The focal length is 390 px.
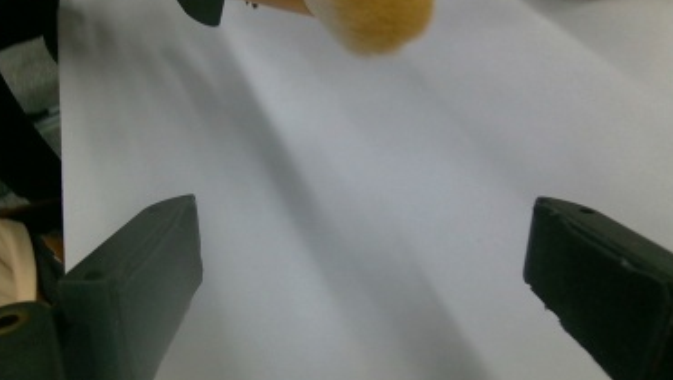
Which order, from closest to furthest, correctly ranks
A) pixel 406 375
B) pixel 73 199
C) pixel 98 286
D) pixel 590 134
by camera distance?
1. pixel 98 286
2. pixel 406 375
3. pixel 590 134
4. pixel 73 199

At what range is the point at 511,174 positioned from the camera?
18.1 cm

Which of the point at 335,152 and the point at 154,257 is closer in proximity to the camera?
the point at 154,257

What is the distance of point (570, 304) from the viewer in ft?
0.267

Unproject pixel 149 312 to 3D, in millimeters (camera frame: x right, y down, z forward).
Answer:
(-34, 22, 70)

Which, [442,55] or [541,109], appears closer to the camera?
[541,109]

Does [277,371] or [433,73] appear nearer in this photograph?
[277,371]

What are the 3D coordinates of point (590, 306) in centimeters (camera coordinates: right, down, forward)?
(4.8, 2.2, 7.6)

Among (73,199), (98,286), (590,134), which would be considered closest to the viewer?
(98,286)

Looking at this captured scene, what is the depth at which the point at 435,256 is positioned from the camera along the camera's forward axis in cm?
16.7

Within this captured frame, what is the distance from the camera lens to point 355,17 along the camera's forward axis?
9.0 cm

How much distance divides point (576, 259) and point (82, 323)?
0.089 m

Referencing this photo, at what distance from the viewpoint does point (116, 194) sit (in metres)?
0.206

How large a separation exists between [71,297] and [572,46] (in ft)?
0.812

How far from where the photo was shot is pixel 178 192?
0.201 metres

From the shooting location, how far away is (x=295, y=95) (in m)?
0.224

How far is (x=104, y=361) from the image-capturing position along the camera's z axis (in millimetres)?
61

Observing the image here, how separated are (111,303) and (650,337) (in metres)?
0.085

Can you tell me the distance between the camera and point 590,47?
21.2cm

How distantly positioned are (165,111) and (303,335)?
156 mm

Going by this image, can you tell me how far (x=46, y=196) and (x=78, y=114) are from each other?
0.276 metres

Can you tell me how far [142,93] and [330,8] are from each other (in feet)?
0.638

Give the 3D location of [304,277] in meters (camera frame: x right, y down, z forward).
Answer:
(-0.014, 0.038, 0.169)
